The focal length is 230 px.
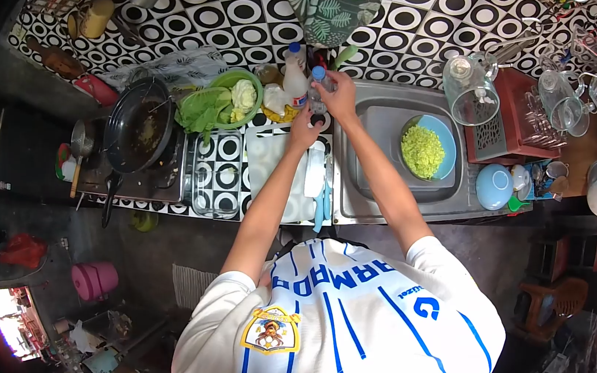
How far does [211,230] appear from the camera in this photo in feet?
5.42

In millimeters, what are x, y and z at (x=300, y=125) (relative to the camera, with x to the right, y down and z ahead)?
(6, -166, 599)

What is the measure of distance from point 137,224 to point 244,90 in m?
1.36

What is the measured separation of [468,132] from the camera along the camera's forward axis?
0.68 meters

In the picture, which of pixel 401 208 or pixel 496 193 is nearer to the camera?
pixel 401 208

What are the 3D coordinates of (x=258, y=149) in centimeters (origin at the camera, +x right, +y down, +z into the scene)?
(-13.5, -12.3, 74.9)

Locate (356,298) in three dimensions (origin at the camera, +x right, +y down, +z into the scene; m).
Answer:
(0.081, 0.164, 0.294)

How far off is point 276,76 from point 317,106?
0.17m

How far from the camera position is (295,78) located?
55.3 centimetres

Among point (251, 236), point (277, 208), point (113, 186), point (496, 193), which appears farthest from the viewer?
point (496, 193)

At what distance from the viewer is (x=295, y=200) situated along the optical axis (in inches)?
28.80

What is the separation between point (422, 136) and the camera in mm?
627

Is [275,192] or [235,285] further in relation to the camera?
[275,192]

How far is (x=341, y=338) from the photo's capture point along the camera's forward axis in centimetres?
21.0

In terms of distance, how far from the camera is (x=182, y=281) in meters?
1.52

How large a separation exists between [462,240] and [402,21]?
177.3cm

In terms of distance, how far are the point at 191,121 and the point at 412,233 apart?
0.62m

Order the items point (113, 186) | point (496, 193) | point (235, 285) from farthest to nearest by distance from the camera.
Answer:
point (496, 193)
point (113, 186)
point (235, 285)

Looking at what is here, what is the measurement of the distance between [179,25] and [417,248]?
767 mm

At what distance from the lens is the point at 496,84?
1.488 ft

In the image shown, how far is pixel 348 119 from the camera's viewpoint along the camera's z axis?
19.11 inches

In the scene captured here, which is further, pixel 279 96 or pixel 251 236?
pixel 279 96

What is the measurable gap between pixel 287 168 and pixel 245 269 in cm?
26.4
